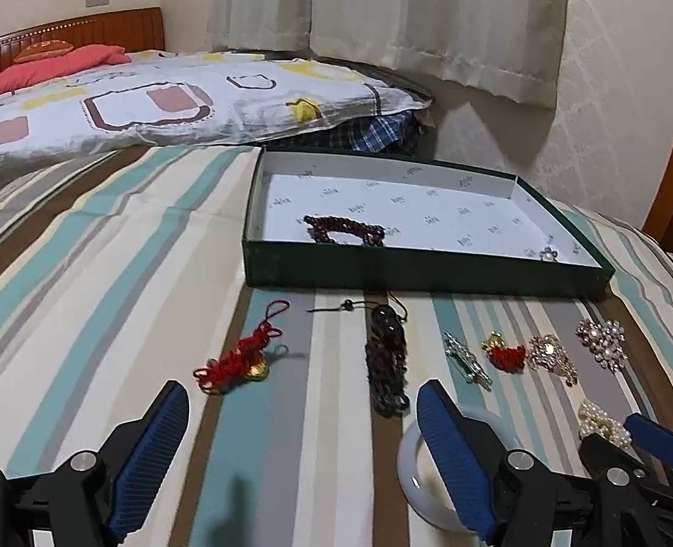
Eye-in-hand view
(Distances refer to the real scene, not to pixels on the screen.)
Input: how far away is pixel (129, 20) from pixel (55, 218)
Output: Approximately 253.3 cm.
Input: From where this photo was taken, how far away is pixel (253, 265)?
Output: Approximately 23.3 cm.
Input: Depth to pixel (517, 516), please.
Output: Approximately 5.5 cm.
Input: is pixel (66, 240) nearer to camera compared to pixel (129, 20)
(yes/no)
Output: Yes.
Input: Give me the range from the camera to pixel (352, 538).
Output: Approximately 12.1 cm.
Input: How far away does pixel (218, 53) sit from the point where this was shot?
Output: Approximately 143.3 cm.
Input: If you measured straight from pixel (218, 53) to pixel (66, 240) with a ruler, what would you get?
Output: Approximately 156.8 cm.
